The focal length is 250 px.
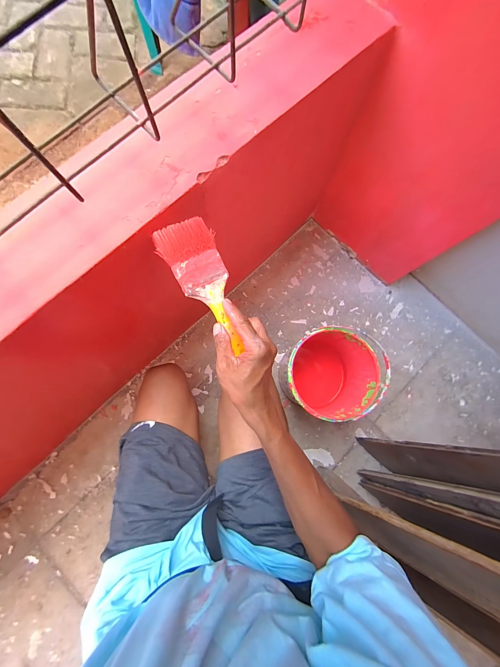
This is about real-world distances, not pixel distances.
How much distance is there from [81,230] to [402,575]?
541 millimetres

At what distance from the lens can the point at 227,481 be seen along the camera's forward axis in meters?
0.456

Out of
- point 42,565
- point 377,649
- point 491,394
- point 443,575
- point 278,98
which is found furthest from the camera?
point 491,394

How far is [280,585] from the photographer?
0.322 metres

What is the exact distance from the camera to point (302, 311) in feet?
2.385

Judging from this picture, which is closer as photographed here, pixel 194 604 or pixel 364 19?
pixel 194 604

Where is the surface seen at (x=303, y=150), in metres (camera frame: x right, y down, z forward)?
(0.091, -0.312, 0.430)

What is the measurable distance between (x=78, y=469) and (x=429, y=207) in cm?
100.8

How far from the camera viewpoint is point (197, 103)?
0.318 meters

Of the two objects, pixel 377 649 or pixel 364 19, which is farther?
pixel 364 19

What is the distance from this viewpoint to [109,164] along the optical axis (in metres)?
0.297

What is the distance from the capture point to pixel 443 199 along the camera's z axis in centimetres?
47.1

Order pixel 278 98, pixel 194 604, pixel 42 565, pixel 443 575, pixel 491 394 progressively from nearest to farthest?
1. pixel 194 604
2. pixel 278 98
3. pixel 443 575
4. pixel 42 565
5. pixel 491 394

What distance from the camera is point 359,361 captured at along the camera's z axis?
576 millimetres

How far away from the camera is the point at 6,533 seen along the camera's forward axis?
0.625 meters

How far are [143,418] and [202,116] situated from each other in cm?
48.5

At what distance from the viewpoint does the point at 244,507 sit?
41.3cm

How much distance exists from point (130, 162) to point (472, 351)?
940 mm

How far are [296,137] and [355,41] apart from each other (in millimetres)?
125

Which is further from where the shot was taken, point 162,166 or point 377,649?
point 162,166

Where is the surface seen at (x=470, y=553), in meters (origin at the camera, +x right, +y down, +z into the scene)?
(0.232, 0.231, 0.266)

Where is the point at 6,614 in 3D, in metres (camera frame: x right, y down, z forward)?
(-0.573, 0.662, 0.595)

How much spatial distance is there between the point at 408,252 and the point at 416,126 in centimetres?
26.6
